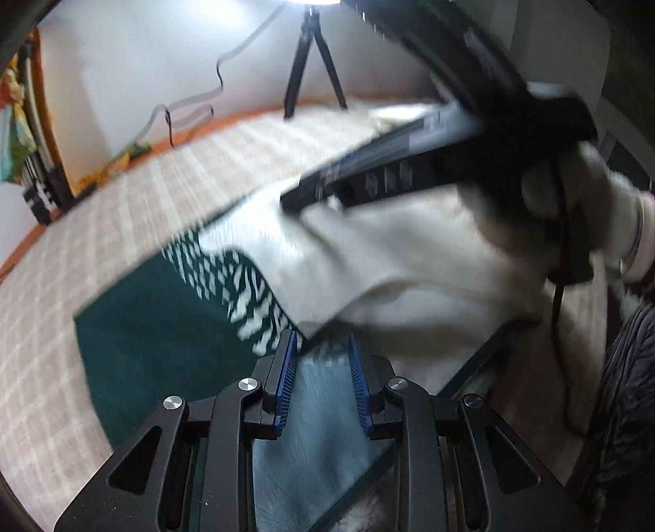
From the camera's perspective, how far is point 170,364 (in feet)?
0.368

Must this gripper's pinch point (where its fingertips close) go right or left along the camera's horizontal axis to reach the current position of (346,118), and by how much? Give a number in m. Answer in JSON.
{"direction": "right", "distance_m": 0.036}

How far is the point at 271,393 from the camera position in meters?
0.072

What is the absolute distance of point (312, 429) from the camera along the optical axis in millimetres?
92

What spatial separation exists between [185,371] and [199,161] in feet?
0.767

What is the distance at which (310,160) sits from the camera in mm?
242

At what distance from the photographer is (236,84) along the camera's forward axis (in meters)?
0.307

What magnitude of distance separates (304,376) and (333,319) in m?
0.034

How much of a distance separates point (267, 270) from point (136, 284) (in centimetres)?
9.8

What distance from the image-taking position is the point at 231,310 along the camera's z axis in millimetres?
130

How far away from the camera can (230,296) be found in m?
0.134

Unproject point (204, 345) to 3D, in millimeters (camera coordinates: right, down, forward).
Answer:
(-64, 39, 120)

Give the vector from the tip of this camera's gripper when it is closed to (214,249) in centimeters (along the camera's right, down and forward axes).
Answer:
(-6.7, -4.9, 1.4)

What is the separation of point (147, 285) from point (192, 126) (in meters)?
0.315

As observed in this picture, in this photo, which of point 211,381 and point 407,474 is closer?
point 407,474

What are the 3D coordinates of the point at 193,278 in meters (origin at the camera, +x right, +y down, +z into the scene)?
(-0.080, 0.004, 0.141)

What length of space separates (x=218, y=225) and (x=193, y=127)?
0.295 meters

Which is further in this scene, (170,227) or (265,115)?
(265,115)

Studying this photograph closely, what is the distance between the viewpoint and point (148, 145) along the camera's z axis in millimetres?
281

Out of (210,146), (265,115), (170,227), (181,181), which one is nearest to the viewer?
(170,227)

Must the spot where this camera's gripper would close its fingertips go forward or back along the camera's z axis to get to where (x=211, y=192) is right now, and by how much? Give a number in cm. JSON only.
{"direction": "forward", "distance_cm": 7.4}

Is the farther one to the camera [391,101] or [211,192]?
[391,101]

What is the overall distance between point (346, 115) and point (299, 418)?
40.8 centimetres

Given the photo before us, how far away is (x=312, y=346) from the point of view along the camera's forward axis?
11.8 cm

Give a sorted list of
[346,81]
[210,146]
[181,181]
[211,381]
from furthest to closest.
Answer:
[346,81], [210,146], [181,181], [211,381]

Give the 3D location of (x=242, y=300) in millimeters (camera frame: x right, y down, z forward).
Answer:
(-44, 16, 132)

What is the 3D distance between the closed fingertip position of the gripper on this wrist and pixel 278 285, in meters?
0.037
